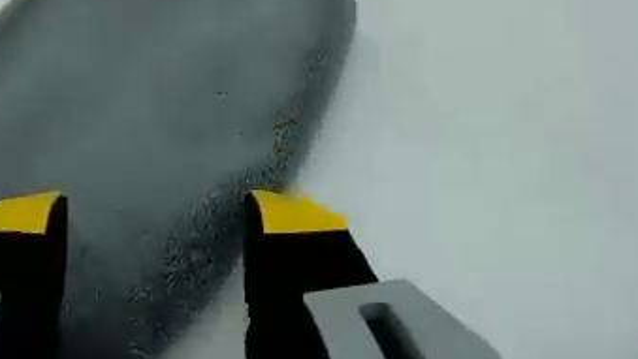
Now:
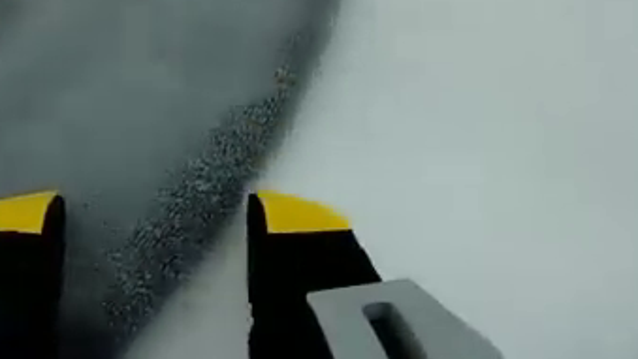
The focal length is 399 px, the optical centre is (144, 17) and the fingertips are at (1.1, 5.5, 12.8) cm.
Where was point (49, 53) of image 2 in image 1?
[47, 100]
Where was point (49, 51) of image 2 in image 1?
[47, 98]
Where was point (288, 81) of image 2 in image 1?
[288, 151]
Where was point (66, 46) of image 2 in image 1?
[64, 94]
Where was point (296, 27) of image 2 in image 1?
[299, 87]
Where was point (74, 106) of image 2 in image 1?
[75, 150]
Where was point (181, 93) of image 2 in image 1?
[181, 149]
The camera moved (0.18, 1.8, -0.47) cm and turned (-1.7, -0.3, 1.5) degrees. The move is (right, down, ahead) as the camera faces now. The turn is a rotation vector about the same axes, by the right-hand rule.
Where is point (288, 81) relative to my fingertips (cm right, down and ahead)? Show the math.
Same point in image 1: (288, 151)
Lens distortion: too large to triangulate
Depth by eye ≈ 14.2 cm
Right of the camera ≈ 5.4 cm
Down from the camera ≈ 2.4 cm
From the fingertips = (right, down, depth) − fingertips = (5.4, 2.4, 14.2) − (1.1, 5.5, 12.8) = (4.3, -3.1, 1.4) cm
Would closing now pinch that exact spot? no
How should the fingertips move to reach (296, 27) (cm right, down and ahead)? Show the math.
Same point in image 1: (299, 87)
Lens distortion: too large to triangulate
Depth by eye ≈ 15.3 cm
Right of the camera ≈ 6.2 cm
Down from the camera ≈ 0.4 cm
From the fingertips = (right, down, depth) − fingertips = (6.2, 0.4, 15.3) − (1.1, 5.5, 12.8) = (5.1, -5.1, 2.5) cm
Would closing now pinch that exact spot? no
